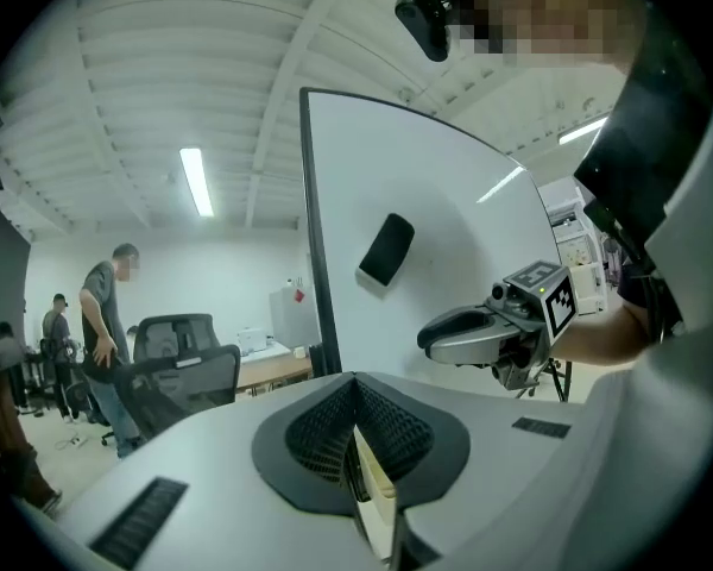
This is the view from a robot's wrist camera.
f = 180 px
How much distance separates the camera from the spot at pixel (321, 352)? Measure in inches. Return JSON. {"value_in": 9.4}
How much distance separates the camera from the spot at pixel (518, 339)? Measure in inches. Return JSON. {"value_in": 6.2}
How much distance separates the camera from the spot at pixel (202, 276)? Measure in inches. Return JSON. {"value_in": 89.7}
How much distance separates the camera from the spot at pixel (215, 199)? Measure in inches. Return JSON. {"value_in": 82.9}
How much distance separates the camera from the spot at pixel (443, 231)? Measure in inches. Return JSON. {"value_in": 13.6}
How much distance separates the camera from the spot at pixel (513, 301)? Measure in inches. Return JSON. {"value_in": 7.0}
